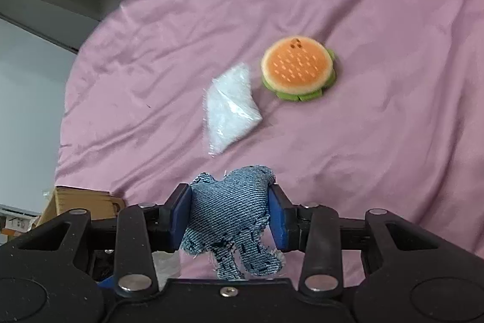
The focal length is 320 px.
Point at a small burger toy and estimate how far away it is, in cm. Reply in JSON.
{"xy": [296, 67], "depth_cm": 24.3}
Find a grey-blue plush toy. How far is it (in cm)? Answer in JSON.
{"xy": [230, 211], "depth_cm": 12.8}
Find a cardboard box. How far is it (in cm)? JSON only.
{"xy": [100, 203], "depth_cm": 34.8}
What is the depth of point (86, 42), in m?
0.671
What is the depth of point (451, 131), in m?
0.171
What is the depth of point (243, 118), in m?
0.260
